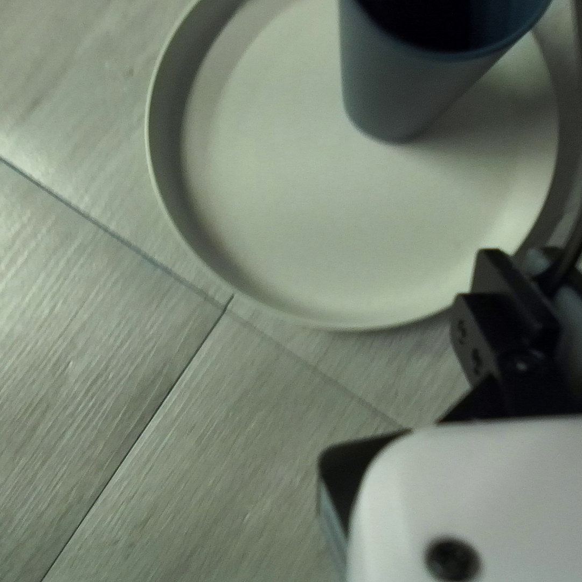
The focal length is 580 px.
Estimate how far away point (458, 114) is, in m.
0.372
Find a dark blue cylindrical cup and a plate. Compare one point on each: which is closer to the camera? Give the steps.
Dark blue cylindrical cup: at (402, 80), depth ~ 25.4 cm
Plate: at (341, 221), depth ~ 37.0 cm
Comparison: 25.4 < 37.0
Closer to the camera: dark blue cylindrical cup
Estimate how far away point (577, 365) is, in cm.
12.7
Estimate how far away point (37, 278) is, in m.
0.373
